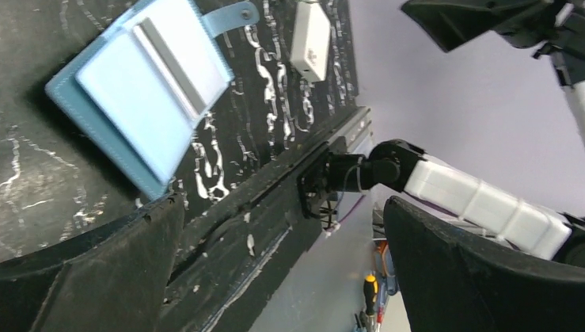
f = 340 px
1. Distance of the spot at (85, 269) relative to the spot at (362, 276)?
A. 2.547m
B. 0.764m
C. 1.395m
B.
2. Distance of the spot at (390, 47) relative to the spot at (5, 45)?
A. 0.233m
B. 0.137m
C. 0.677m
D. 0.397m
C.
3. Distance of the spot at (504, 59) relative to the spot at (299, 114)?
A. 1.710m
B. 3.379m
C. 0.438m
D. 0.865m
C.
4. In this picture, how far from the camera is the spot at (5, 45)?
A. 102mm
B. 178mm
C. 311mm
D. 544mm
B.
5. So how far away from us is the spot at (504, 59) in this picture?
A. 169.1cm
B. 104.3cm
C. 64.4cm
C.
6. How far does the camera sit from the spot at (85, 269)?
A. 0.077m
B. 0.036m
A.
